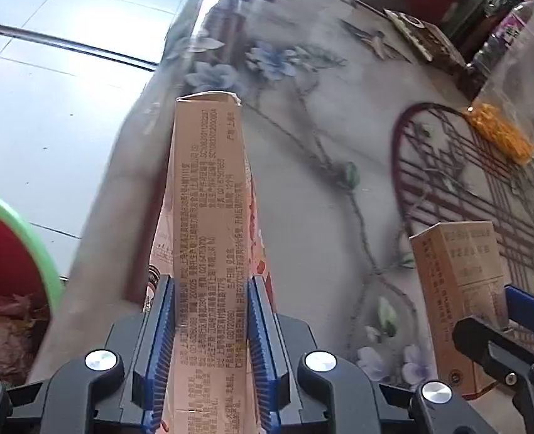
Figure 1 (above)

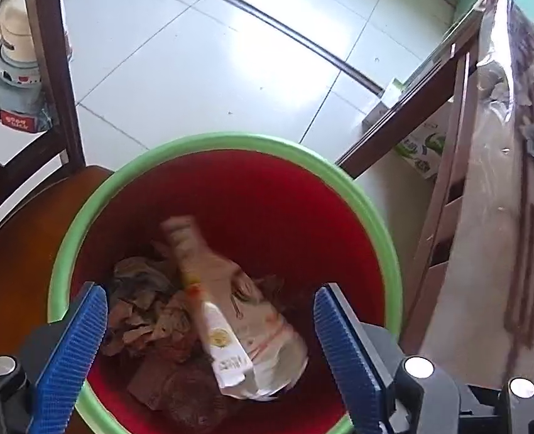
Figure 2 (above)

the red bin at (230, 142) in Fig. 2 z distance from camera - 280 mm.
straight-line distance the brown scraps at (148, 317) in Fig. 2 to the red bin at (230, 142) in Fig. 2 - 163 mm.
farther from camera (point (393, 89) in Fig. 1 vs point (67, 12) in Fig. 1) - Point (67, 12) in Fig. 1.
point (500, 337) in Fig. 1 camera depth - 139 mm.
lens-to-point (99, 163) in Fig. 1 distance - 1063 mm.
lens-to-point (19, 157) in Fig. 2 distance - 392 mm.
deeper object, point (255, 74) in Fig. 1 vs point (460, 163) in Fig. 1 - Point (460, 163) in Fig. 1.
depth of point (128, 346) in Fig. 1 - 83 mm.
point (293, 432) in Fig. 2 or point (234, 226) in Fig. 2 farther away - Point (234, 226) in Fig. 2.
